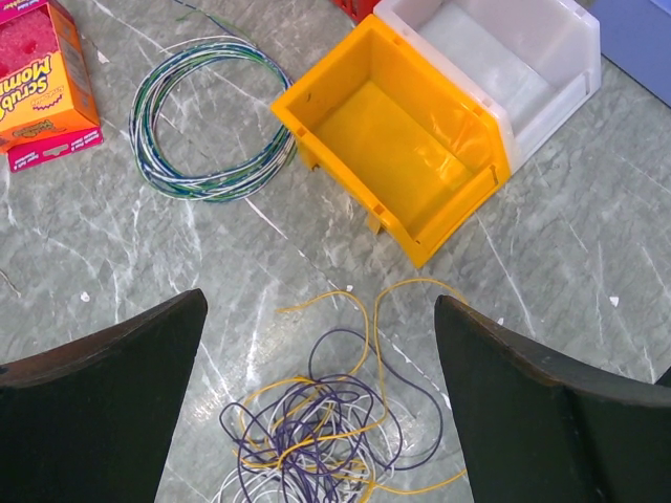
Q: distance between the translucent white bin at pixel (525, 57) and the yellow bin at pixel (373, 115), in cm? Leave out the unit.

16

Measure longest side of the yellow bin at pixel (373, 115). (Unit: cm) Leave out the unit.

18

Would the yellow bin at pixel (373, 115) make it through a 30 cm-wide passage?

yes

